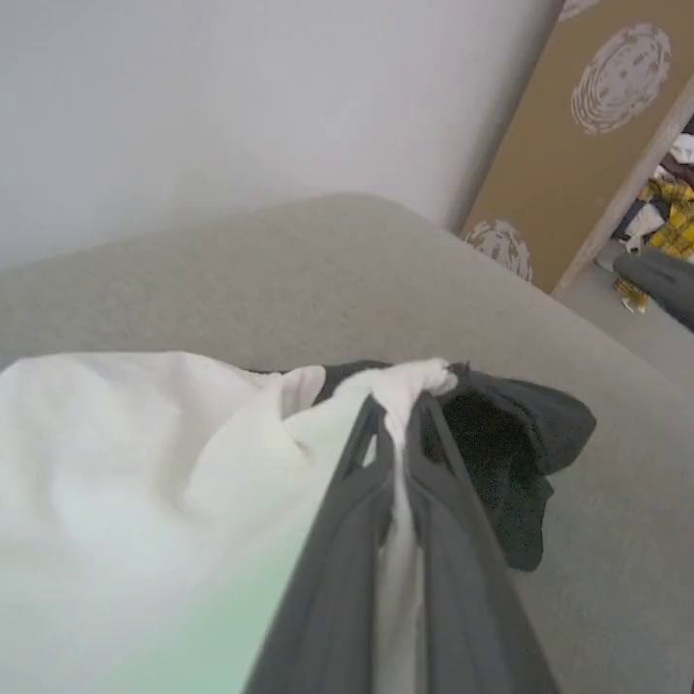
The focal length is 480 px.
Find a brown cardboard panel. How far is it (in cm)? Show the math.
Pixel: (600, 124)
Edge pixels: (534, 74), (646, 147)
Apparent span = sqrt((646 - 534)**2 + (147 - 74)**2) = 134 px
Actual span ~ 23.6 cm
Depth = focal length * actual span / apparent span = 480 * 23.6 / 134 = 84.5 cm
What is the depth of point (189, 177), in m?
0.512
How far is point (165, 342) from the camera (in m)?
0.287
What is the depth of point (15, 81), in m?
0.344
